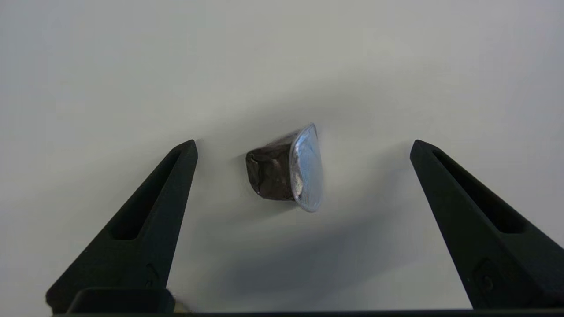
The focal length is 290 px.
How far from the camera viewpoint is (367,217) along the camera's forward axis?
0.453 ft

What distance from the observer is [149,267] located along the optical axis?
73mm

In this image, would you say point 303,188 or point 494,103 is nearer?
point 303,188

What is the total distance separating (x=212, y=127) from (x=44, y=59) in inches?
3.12

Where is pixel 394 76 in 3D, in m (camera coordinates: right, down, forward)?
(0.050, -0.040, 0.132)

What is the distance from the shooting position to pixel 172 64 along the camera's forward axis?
12.8cm

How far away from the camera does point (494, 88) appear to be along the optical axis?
0.13 metres

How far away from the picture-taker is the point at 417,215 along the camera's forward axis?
13.9 cm

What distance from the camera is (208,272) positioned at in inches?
5.43

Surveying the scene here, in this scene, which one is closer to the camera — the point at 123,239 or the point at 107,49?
the point at 123,239

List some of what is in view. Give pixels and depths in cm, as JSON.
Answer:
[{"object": "coffee capsule", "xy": [286, 169], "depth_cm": 11.2}]

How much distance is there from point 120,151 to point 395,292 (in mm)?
150

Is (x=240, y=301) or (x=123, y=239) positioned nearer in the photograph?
(x=123, y=239)

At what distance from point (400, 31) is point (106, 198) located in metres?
0.16

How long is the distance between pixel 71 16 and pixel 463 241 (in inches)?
6.94

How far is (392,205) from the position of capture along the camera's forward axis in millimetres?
138

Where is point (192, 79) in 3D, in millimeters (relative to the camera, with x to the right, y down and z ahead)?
(-43, -37, 129)

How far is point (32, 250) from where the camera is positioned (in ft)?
0.44
